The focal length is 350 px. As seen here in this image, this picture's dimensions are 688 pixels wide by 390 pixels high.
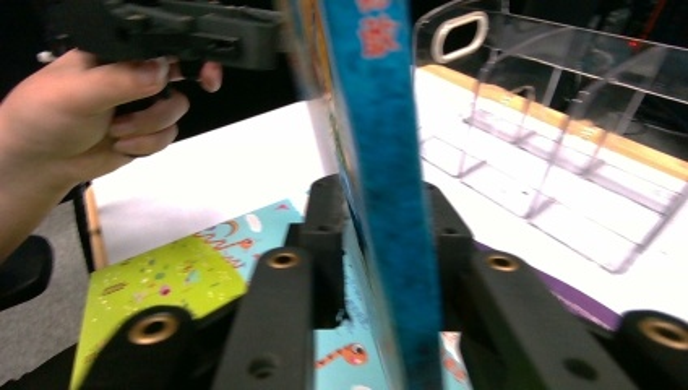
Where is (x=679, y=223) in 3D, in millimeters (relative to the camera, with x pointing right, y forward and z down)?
(296, 309, 25)

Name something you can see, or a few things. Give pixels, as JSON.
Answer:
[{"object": "clear rack", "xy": [567, 122]}]

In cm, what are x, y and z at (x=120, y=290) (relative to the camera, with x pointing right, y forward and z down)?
(-17.3, 27.2, 7.4)

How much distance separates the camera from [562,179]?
0.360m

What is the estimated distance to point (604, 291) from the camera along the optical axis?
26.3 centimetres

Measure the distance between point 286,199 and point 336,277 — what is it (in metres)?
0.278

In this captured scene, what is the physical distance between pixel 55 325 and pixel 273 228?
1188 mm

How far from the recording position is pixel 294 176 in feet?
1.280

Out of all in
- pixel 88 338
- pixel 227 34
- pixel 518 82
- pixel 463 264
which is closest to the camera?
pixel 463 264

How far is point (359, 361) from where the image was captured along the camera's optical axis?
0.620ft

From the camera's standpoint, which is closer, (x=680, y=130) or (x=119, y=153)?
(x=119, y=153)

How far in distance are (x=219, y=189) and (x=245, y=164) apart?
46 mm

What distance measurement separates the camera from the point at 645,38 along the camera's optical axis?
5.142 ft

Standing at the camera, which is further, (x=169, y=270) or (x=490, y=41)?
(x=490, y=41)

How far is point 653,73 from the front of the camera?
1.008ft

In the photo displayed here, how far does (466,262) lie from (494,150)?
37.0cm

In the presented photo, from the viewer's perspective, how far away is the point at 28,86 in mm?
201

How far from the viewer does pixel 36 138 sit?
211mm
